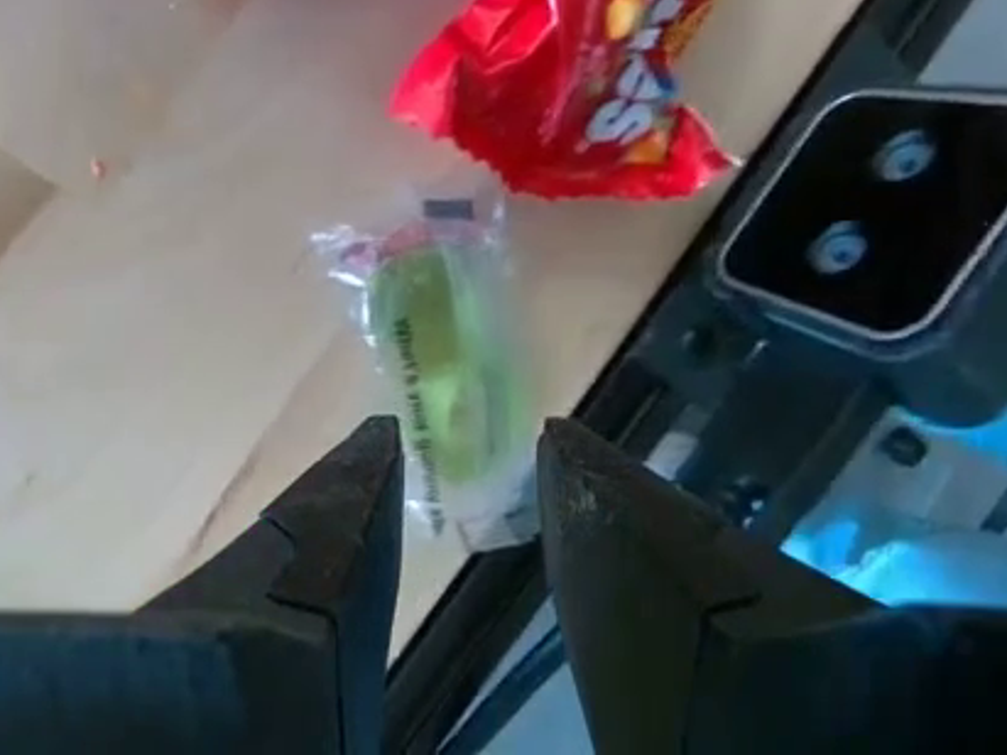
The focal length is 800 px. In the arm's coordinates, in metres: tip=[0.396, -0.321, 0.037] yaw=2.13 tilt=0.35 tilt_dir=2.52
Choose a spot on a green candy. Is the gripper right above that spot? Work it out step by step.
Green candy: pixel (437, 376)
Where the gripper would land: (404, 392)
Offset right in the image ≈ 0.006 m
Offset up in the image ≈ 0.002 m
Image right, in the arm's axes = (cos(yaw), sin(yaw)) = (cos(2.13), sin(2.13)) = (-0.531, 0.848)
Image up, in the arm's axes = (-sin(yaw), cos(yaw)) = (-0.848, -0.531)
Move = offset right · image right + offset up · image up = 0.006 · (-0.531, 0.848) + 0.002 · (-0.848, -0.531) = (-0.005, 0.004) m
Goal = tip + move = (0.396, -0.321) + (-0.005, 0.004) = (0.391, -0.317) m
Length of the move = √((-0.005)² + 0.004²) = 0.006 m
Lined up (within 0.02 m)? 0.006 < 0.02, so yes
